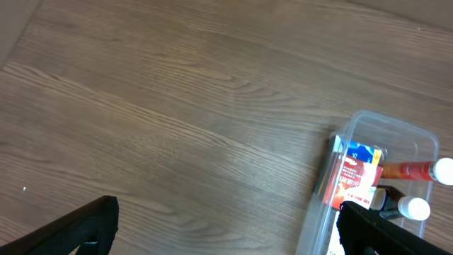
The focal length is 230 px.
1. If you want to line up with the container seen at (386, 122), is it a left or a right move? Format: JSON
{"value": "right"}
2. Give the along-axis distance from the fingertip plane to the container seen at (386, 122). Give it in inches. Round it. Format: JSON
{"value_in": 10}
